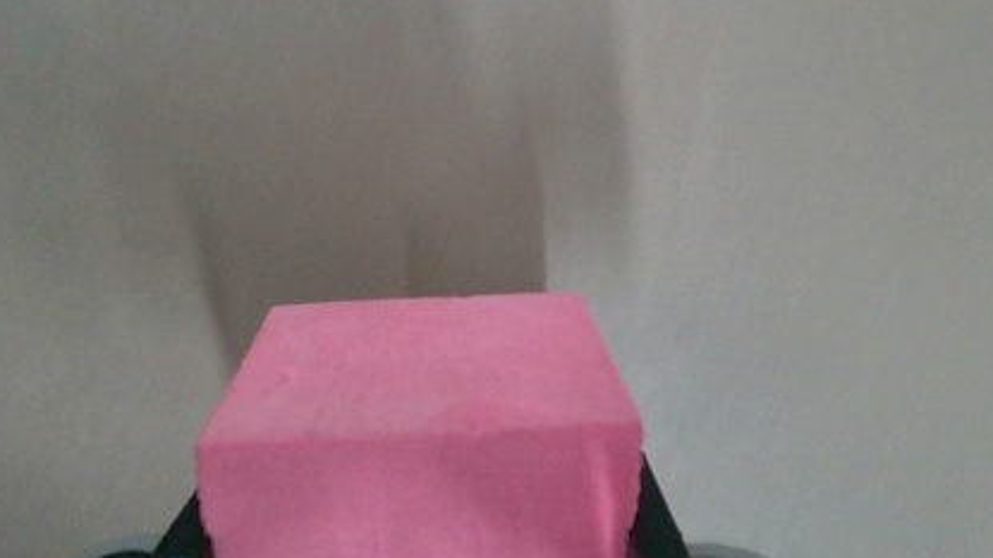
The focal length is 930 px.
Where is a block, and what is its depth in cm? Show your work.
Location: (419, 463)
Endpoints: (204, 516), (632, 516)
Apparent size = 632 - 204 = 428 px
True size ≈ 5.7 cm
Depth = focal length * true size / apparent size = 930 * 5.7 / 428 = 12.4 cm
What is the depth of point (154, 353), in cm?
19.7
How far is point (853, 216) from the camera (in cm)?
20.6
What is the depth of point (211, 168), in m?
0.192
